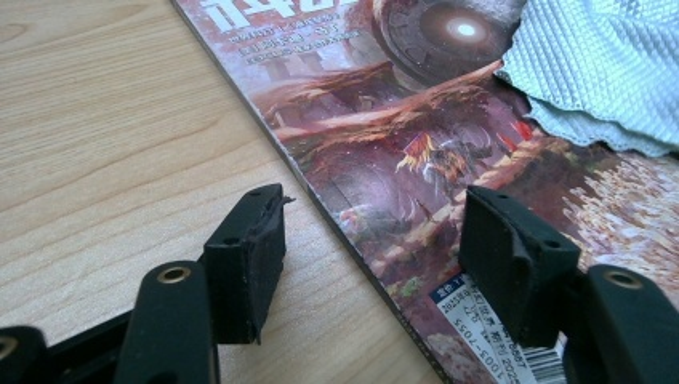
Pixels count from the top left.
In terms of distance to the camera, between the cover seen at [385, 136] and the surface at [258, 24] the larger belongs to the surface at [258, 24].
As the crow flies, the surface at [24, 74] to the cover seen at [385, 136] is 145mm.
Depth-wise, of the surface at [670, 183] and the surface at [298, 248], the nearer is the surface at [298, 248].
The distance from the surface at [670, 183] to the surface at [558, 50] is 73mm.
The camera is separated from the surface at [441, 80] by 157mm.
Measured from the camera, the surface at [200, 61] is 155mm away.
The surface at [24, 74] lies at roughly 138mm from the camera.
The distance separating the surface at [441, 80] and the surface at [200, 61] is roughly 109mm.
